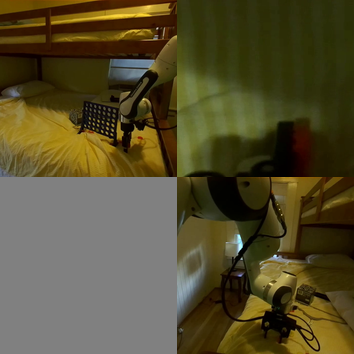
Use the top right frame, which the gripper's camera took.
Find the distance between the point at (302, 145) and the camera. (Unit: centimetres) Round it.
15 cm
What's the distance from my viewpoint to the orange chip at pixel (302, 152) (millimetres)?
146 mm
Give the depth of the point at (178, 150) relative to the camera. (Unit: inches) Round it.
6 in
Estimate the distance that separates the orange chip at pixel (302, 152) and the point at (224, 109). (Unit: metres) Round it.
0.04 m
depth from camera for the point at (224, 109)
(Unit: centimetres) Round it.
15 cm
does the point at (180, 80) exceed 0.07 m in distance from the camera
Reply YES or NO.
YES
